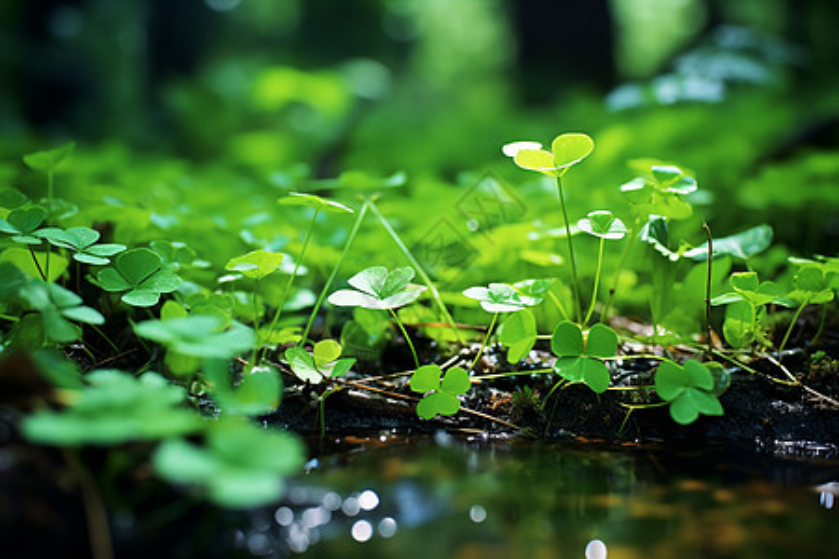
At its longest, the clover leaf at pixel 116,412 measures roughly 0.035 m.
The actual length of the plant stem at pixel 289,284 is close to 0.048 m.
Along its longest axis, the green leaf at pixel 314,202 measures 0.023 m.
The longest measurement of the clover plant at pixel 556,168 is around 0.053 m.
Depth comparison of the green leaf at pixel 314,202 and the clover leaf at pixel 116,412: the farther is the green leaf.
